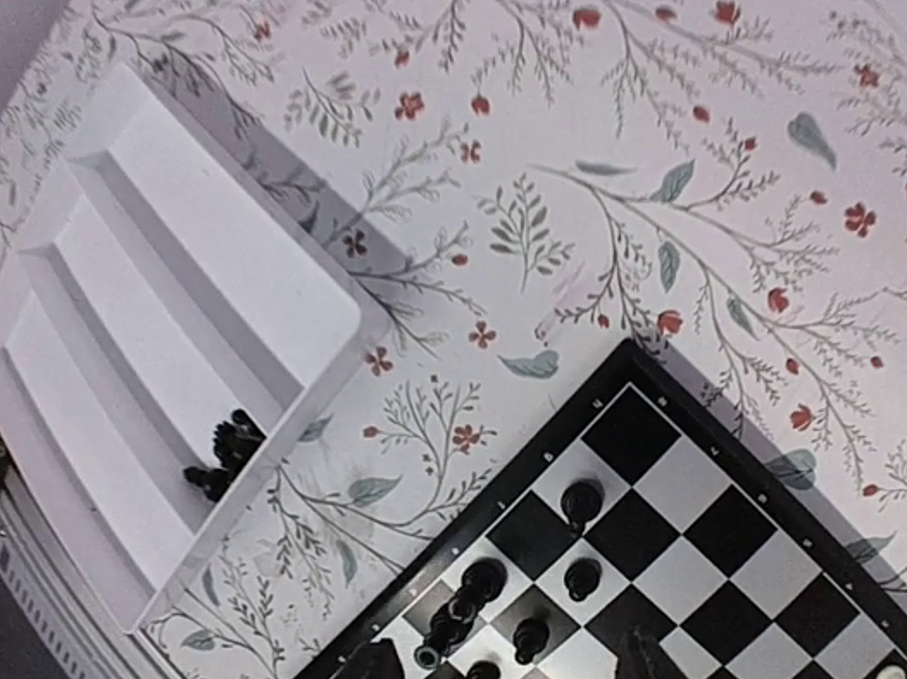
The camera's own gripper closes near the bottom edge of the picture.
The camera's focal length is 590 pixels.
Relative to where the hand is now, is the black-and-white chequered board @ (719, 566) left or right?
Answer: Right
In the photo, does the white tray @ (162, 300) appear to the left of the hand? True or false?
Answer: True
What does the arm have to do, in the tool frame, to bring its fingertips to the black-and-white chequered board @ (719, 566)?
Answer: Right: 9.8 cm, down: 9.6 cm, forward: 11.6 cm
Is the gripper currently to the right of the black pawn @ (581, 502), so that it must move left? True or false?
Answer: False
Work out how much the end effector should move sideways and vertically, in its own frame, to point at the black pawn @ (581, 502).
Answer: Right: 3.6 cm, down: 7.3 cm
